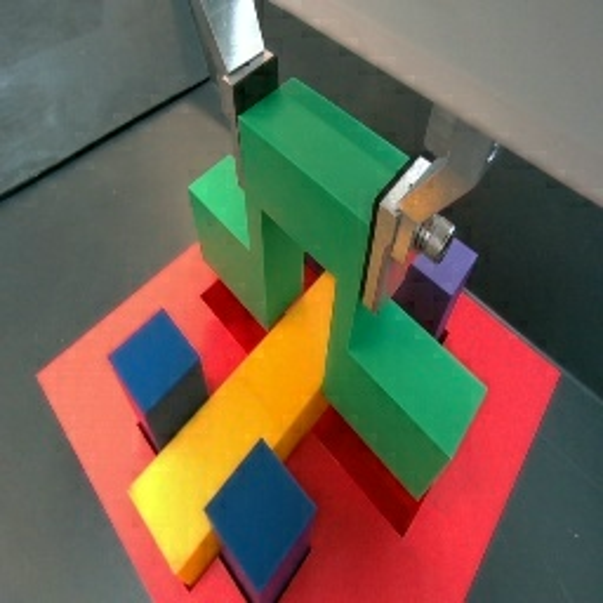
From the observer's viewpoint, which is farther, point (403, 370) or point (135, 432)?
point (135, 432)

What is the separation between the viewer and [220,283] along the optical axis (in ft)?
0.857

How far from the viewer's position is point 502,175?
28.0 cm

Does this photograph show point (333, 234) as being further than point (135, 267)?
No

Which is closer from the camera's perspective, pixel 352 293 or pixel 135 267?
pixel 352 293

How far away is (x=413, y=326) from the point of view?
160 millimetres

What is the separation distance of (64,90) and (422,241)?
0.428 m

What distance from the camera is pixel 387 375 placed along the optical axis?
14.9 cm

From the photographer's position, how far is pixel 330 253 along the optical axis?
13.1 centimetres

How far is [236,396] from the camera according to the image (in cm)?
18.6

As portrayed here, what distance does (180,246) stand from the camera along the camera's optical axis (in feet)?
1.126

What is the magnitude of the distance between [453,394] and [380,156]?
0.076 m

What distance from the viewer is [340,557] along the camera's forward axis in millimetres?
179

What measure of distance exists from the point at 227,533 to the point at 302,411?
65mm

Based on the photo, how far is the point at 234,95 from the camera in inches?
5.25

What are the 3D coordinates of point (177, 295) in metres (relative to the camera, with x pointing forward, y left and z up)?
(0.250, 0.080, 0.003)

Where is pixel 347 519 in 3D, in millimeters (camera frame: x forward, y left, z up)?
(187, -27, -84)

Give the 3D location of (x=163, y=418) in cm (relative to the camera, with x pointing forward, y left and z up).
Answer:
(16.6, 5.9, -4.0)

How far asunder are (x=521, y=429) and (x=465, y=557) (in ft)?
0.228

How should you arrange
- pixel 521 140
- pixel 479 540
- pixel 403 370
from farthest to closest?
pixel 479 540, pixel 403 370, pixel 521 140

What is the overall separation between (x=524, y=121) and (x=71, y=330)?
12.77 inches

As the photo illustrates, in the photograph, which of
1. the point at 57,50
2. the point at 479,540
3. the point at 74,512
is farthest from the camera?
the point at 57,50

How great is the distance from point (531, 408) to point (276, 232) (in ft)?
0.571
